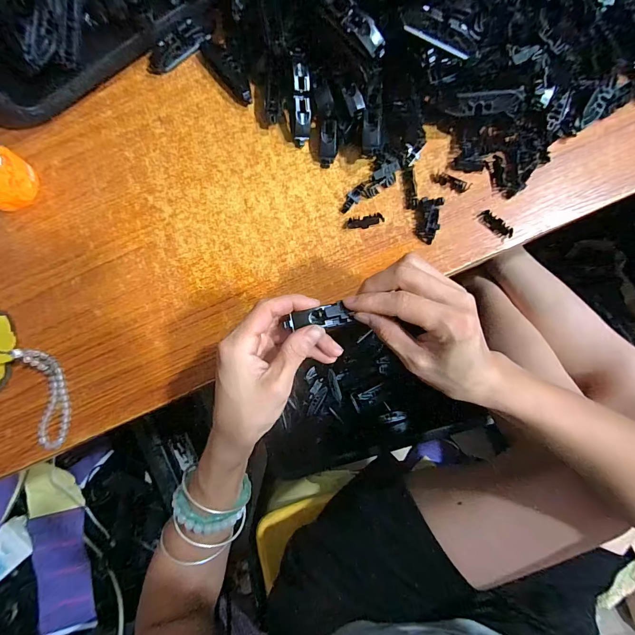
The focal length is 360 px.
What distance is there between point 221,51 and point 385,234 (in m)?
0.25

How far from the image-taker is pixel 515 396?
25.9cm

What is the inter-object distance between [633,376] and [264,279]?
16.27 inches

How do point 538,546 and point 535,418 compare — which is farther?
point 538,546

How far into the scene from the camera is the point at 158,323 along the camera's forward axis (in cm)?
35.6

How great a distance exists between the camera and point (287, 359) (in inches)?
9.94

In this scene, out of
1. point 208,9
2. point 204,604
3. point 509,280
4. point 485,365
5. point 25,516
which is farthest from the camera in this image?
point 25,516

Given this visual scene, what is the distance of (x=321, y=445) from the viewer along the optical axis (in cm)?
70.9

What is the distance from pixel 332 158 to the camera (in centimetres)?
36.0

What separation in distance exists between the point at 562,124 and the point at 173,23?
396mm

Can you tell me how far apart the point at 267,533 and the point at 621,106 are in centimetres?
65.7

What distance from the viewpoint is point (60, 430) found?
34.6cm

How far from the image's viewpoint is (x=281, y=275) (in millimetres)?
357

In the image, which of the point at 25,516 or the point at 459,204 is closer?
the point at 459,204

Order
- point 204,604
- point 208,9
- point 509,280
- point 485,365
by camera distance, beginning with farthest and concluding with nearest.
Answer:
point 509,280
point 208,9
point 204,604
point 485,365

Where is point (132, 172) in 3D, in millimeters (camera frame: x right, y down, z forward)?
(-193, -151, 373)

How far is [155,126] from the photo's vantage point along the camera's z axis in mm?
378

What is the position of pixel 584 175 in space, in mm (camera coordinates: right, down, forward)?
(263, -140, 352)

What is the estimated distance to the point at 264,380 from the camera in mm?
249

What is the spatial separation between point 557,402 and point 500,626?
286 mm

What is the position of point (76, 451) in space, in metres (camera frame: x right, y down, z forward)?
(-0.438, 0.243, 0.648)

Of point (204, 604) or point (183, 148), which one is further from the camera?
point (183, 148)

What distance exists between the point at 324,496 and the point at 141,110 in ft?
1.84
